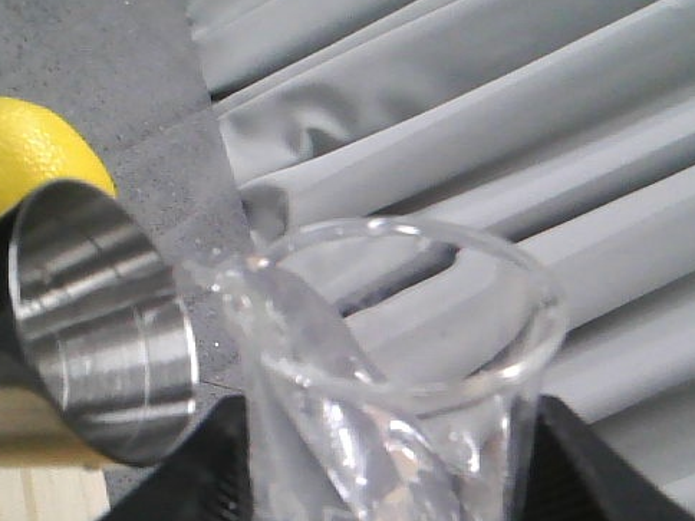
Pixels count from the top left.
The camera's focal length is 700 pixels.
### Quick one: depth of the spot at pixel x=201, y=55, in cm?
83.9 centimeters

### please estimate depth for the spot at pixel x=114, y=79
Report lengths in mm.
596 millimeters

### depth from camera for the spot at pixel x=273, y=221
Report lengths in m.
0.733 meters

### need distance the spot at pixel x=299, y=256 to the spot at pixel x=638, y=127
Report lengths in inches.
23.8 inches

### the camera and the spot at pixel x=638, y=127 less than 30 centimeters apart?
no

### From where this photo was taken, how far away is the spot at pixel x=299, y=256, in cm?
11.6 centimeters

